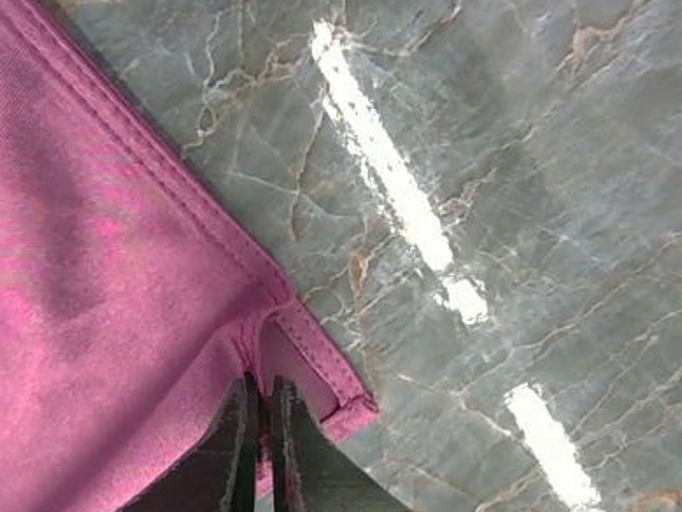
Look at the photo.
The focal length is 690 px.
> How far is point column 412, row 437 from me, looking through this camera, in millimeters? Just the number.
186
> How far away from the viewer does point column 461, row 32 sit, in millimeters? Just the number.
149
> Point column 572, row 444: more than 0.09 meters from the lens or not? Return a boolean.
True
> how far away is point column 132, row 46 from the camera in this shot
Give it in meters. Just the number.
0.140
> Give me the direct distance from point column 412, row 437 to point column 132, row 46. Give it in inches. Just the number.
4.8
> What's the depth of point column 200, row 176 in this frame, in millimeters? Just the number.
152
